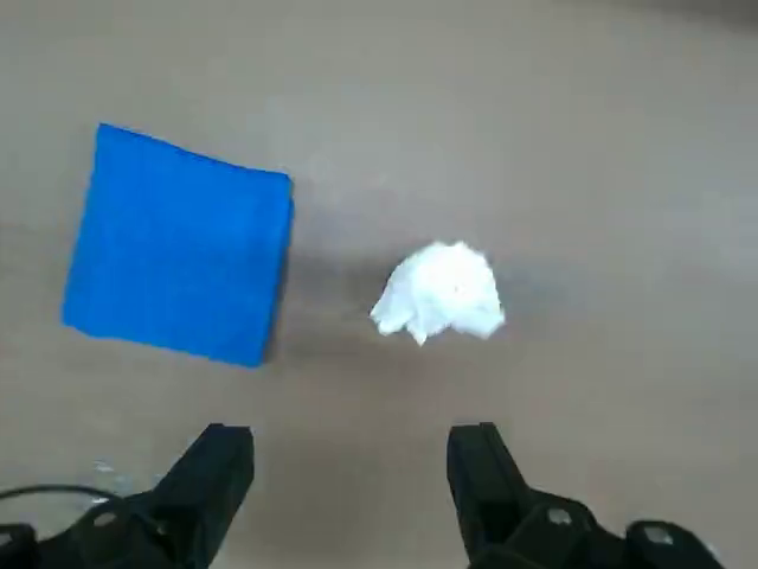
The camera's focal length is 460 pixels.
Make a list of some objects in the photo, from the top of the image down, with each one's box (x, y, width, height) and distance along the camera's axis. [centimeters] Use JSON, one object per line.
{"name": "blue folded cloth", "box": [62, 124, 232, 242], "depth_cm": 41.4}
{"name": "white crumpled tissue", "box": [371, 242, 135, 103], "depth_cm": 43.1}

